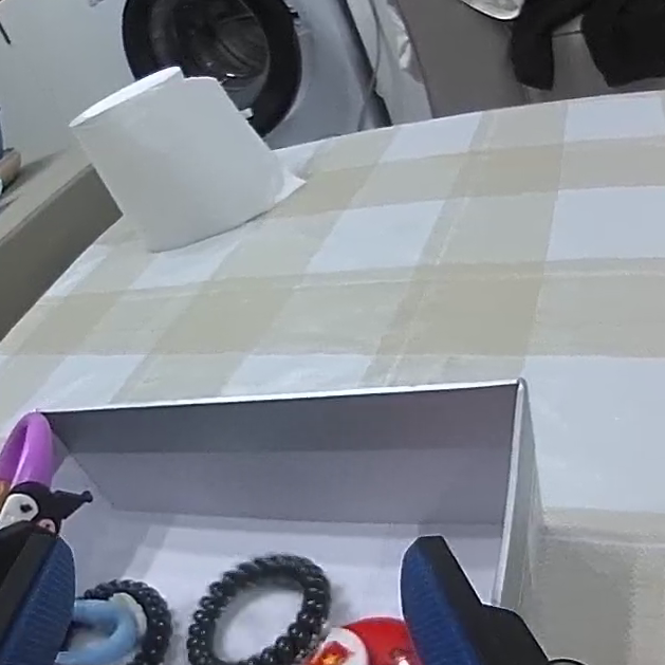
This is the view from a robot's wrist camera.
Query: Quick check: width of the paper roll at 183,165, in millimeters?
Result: Roughly 118 millimeters
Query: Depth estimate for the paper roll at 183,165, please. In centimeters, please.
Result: Roughly 45.4 centimeters
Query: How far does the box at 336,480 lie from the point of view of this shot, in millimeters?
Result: Roughly 210 millimeters
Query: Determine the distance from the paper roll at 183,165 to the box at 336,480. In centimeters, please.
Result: Roughly 31.6 centimeters
